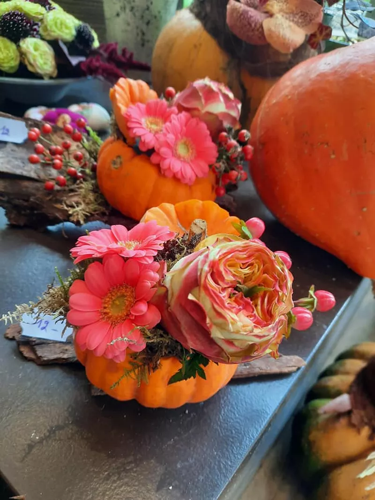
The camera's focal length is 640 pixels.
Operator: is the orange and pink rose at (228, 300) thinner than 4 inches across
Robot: Yep
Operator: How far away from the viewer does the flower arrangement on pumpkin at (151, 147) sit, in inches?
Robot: 21.6
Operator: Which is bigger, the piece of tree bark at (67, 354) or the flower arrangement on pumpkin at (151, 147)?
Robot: piece of tree bark
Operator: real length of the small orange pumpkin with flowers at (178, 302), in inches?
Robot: 7.1
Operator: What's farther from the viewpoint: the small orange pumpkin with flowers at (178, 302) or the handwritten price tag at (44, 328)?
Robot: handwritten price tag
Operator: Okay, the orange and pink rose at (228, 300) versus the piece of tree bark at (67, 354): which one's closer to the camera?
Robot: orange and pink rose
